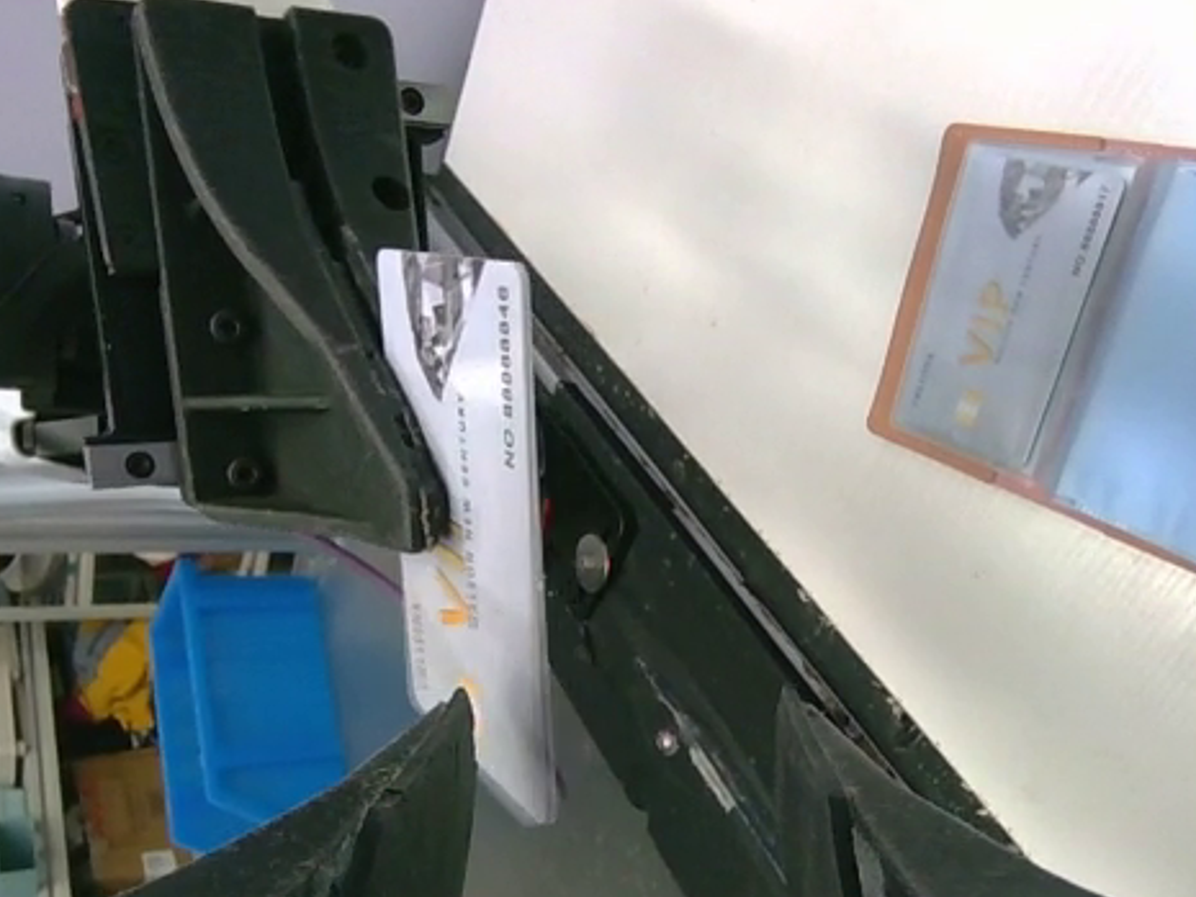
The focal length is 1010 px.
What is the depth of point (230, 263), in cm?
20.2
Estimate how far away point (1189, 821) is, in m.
0.274
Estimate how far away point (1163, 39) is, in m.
0.274
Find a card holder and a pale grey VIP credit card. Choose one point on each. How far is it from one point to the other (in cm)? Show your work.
Card holder: pixel (1102, 296), depth ≈ 28.3 cm
Pale grey VIP credit card: pixel (1032, 209), depth ≈ 29.9 cm
Difference in the image plane ≈ 3.4 cm
Depth difference = 29.9 − 28.3 = 1.6 cm
Total distance = √(difference in the image plane² + depth difference²) = √(3.4² + 1.6²) = 3.8 cm
